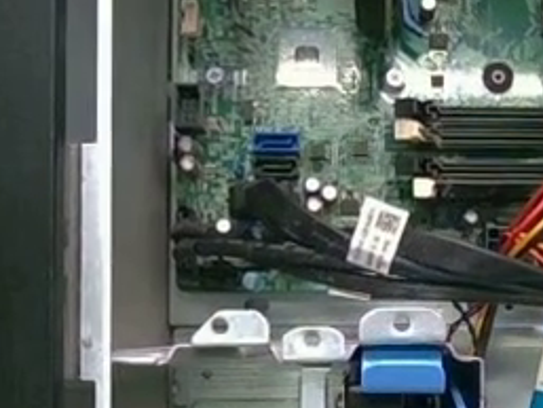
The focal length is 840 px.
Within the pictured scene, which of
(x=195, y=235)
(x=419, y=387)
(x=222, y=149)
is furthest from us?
(x=222, y=149)

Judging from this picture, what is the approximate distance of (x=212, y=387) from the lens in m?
0.318

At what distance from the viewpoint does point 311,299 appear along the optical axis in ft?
1.036

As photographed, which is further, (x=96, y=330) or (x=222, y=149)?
(x=222, y=149)

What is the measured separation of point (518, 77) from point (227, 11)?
11.1 centimetres

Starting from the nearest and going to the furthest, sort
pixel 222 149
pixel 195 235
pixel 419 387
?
1. pixel 419 387
2. pixel 195 235
3. pixel 222 149

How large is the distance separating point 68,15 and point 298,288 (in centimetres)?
16.7

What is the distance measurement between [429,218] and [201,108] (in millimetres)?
91

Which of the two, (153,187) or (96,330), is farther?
(153,187)

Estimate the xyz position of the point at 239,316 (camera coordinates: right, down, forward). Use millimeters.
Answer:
(-6, 22, 168)

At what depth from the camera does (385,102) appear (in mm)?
315

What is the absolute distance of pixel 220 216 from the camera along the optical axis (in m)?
0.312

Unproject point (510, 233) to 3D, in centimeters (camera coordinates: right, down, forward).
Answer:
(7.3, 0.9, 25.1)

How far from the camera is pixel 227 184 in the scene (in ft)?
1.031

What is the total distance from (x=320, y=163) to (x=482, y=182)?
6.1cm

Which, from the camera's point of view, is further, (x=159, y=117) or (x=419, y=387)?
(x=159, y=117)

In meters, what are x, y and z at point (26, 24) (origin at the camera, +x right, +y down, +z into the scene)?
(-0.043, -0.032, 0.164)

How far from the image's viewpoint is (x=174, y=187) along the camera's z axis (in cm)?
31.5

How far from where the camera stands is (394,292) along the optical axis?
0.806 ft

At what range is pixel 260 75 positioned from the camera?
1.052 ft

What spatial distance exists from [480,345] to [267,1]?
153mm

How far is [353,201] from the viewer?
30.8 cm
